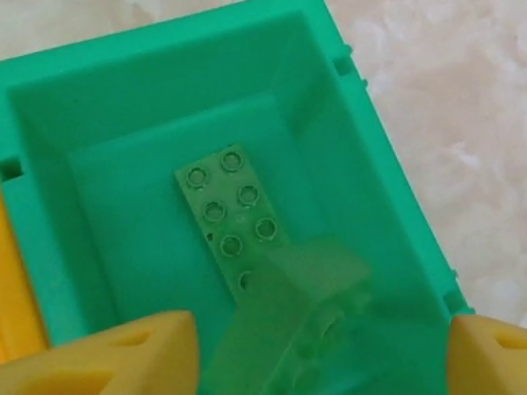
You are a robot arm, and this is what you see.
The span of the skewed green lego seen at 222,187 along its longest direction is fifty-one millimetres.
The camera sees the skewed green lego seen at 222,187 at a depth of two hundred twenty-eight millimetres.
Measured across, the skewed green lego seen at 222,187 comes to thirty millimetres.
